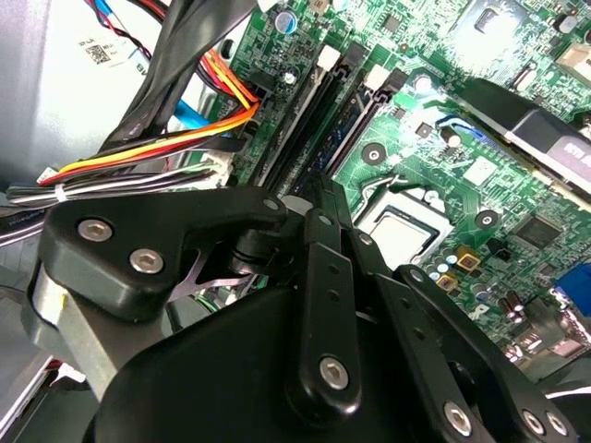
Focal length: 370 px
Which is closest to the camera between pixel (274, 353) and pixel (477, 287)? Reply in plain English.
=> Of pixel (274, 353) and pixel (477, 287), the lower depth value goes to pixel (274, 353).
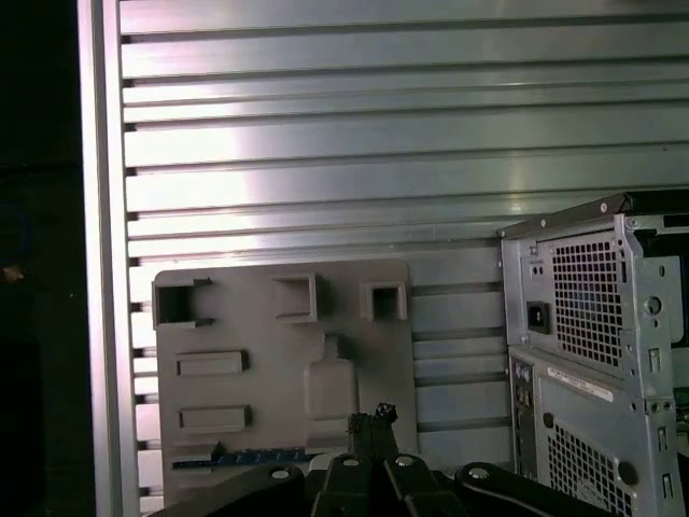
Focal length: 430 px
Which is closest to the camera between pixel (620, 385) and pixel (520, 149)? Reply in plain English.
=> Of pixel (620, 385) and pixel (520, 149), the lower depth value goes to pixel (620, 385).
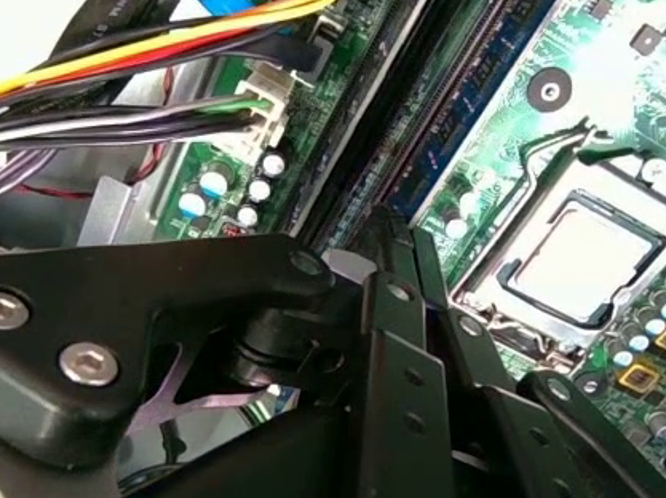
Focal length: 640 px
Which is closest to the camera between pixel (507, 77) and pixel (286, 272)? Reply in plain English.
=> Of pixel (507, 77) and pixel (286, 272), the lower depth value goes to pixel (286, 272).
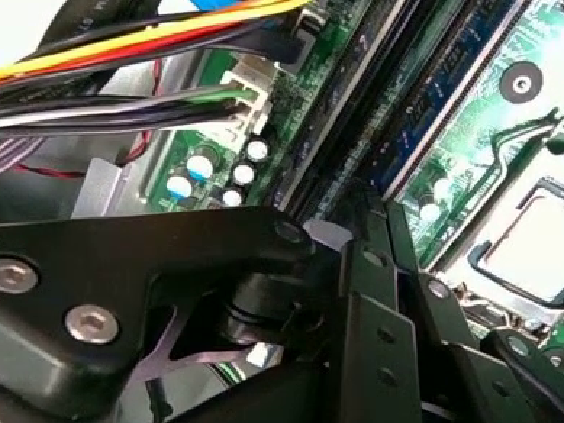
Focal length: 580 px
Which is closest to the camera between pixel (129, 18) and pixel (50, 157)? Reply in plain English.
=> Of pixel (129, 18) and pixel (50, 157), the lower depth value goes to pixel (129, 18).
